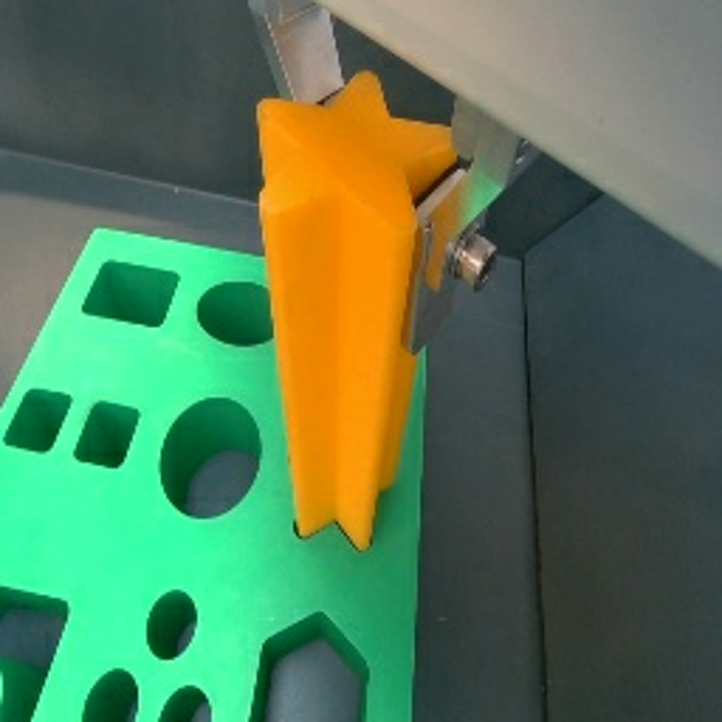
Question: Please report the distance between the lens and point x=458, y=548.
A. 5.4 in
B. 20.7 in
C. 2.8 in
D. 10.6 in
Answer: D.

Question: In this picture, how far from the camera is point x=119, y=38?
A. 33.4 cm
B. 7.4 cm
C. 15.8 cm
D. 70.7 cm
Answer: A.

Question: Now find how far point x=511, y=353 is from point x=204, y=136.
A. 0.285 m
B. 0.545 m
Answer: A.

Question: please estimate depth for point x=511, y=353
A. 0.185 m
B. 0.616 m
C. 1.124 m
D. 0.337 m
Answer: D.

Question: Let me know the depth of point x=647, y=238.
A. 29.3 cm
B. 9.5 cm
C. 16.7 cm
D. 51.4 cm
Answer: A.

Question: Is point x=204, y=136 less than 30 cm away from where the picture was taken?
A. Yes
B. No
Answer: B.

